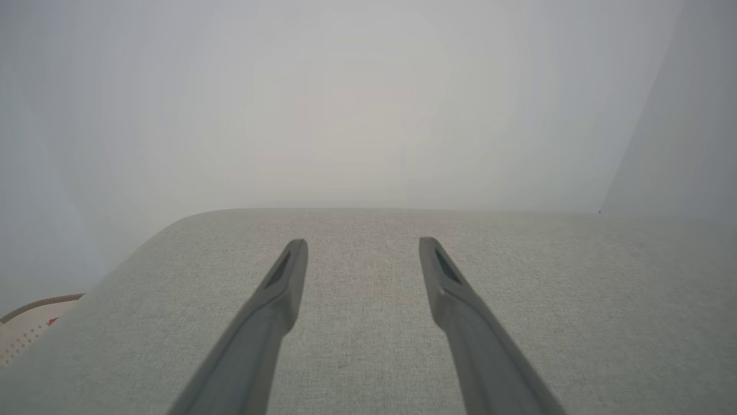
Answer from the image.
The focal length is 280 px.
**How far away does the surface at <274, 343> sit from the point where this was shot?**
Relative to the camera, the surface at <274, 343> sits at a depth of 7.0 centimeters.

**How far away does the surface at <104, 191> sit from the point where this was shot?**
Relative to the camera, the surface at <104, 191> sits at a depth of 68.5 centimeters.

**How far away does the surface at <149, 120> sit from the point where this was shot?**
Relative to the camera, the surface at <149, 120> sits at a depth of 61.0 centimeters.

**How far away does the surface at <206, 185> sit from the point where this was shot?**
Relative to the camera, the surface at <206, 185> sits at a depth of 68.4 centimeters.

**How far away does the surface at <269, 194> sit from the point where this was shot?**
Relative to the camera, the surface at <269, 194> sits at a depth of 69.7 centimeters.

